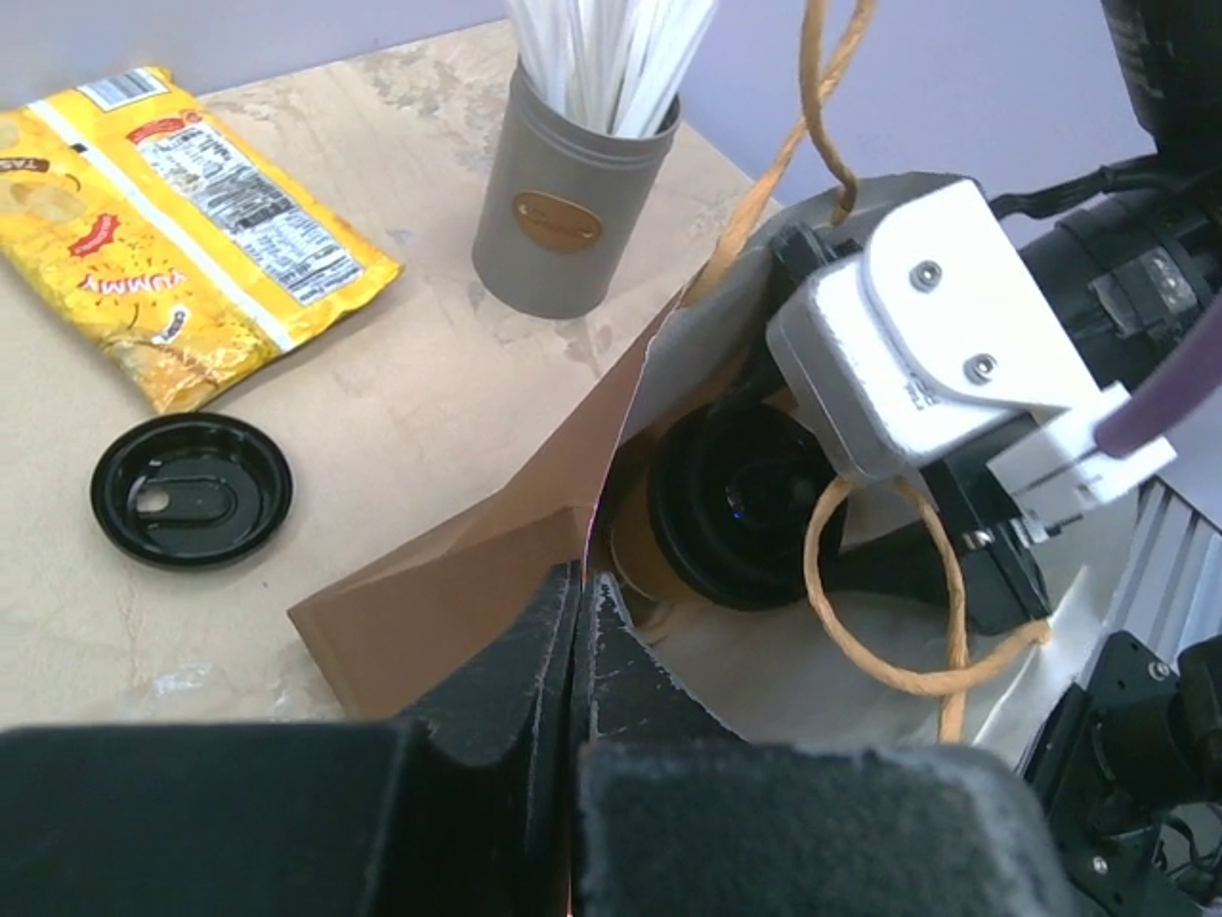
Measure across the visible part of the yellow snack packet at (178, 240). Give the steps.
Actual span ≈ 21.9 cm
Opposite edges: (38, 102), (289, 349)
Apparent span = √((289 − 38)² + (349 − 102)²) = 352 px
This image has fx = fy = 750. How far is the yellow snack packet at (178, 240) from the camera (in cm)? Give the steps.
Depth = focal length × actual span / apparent span = 750 × 21.9 / 352 = 46.7 cm
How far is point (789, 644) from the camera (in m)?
0.30
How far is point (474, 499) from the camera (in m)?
0.45
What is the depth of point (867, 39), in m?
0.64
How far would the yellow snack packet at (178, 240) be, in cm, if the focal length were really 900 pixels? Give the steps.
Depth = focal length × actual span / apparent span = 900 × 21.9 / 352 = 56.0 cm
